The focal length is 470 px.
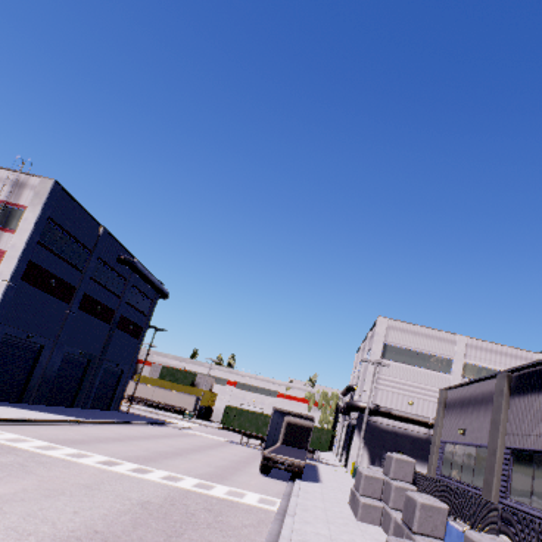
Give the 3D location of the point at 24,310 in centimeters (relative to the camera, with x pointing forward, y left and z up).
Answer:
(3492, 1659, -283)

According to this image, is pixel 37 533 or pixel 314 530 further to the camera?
pixel 314 530

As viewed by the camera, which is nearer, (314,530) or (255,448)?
(314,530)

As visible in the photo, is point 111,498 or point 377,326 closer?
point 111,498

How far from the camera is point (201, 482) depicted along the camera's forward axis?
21395mm

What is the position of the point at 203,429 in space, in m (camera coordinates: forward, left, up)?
(62.87, 8.29, -20.96)

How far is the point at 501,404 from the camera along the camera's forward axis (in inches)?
594

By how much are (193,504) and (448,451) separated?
11.7m

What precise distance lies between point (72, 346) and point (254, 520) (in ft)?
98.5

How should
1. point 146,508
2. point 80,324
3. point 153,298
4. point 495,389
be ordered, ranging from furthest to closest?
point 153,298, point 80,324, point 495,389, point 146,508

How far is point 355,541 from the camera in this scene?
584 inches

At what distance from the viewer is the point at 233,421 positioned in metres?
50.1

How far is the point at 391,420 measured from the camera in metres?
42.7

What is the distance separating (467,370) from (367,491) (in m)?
28.3

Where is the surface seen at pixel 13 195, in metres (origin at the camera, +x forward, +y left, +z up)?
(34.72, 17.03, 5.00)

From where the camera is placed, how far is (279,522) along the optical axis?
16246 millimetres

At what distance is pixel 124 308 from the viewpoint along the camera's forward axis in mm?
49909

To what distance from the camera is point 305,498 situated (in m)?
21.5

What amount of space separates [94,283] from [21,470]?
28377 mm

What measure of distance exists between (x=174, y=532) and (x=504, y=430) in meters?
10.6

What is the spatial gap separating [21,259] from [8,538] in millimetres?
26262

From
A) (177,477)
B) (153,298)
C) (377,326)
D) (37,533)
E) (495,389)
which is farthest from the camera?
(153,298)

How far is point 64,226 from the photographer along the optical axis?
37119 millimetres
